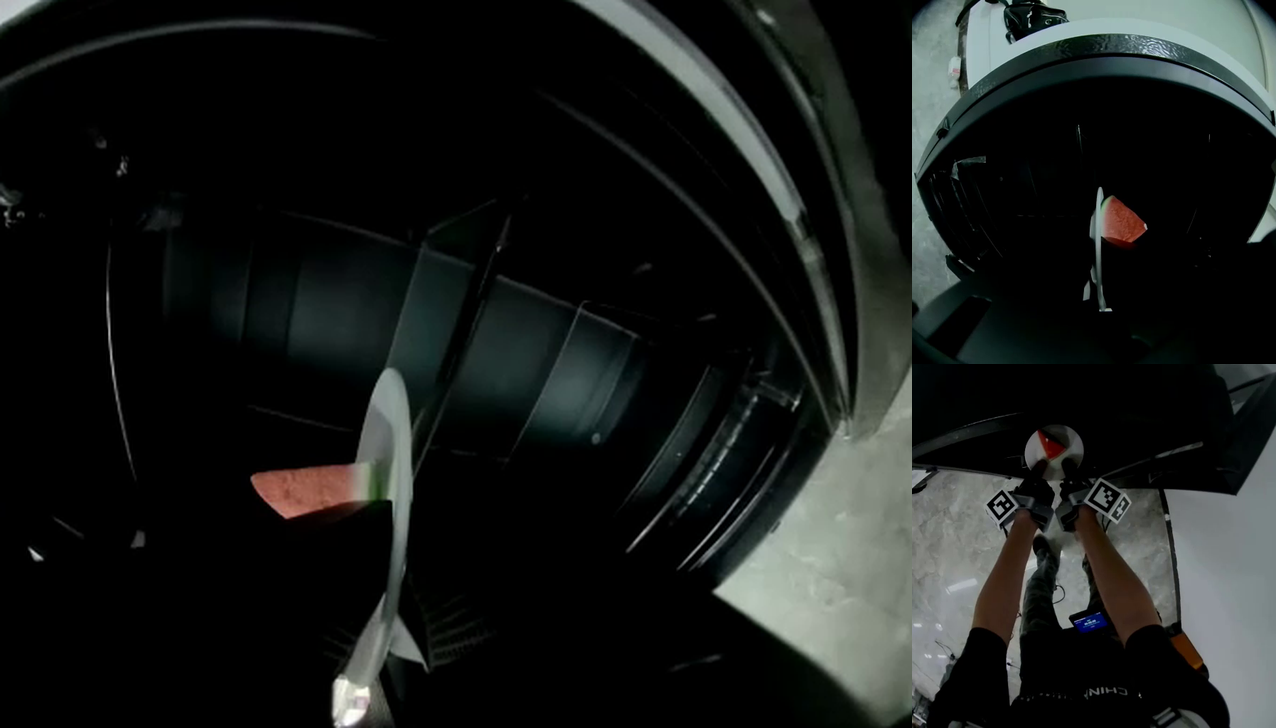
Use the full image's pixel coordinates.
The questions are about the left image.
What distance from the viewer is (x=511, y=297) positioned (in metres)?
0.375

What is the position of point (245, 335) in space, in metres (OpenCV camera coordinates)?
(-0.273, -0.039, 0.305)

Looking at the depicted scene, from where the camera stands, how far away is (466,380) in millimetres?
398

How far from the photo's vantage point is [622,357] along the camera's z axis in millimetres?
469

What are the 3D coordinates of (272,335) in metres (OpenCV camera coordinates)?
(-0.238, -0.039, 0.317)

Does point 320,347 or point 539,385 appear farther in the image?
point 539,385

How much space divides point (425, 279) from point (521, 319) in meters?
0.141

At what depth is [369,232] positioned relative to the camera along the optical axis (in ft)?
1.016

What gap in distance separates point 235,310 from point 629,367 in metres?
0.616

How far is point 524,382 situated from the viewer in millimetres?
424

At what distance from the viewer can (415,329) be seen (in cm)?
35.9

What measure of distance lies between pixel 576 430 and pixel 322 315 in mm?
453

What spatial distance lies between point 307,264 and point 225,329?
14.6cm

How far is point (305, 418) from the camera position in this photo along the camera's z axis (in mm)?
366

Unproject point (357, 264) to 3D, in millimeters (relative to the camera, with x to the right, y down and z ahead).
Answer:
(-118, -124, 320)

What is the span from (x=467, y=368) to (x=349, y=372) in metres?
0.165

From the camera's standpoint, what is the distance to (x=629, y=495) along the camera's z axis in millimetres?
409

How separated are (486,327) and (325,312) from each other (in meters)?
0.212

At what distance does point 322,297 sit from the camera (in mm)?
322
